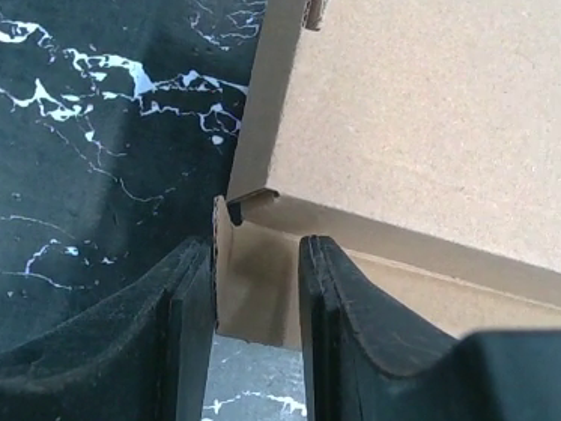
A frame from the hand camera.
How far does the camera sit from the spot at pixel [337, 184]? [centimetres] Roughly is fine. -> approximately 14 centimetres
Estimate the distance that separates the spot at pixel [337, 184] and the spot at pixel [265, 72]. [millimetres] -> approximately 40 millimetres
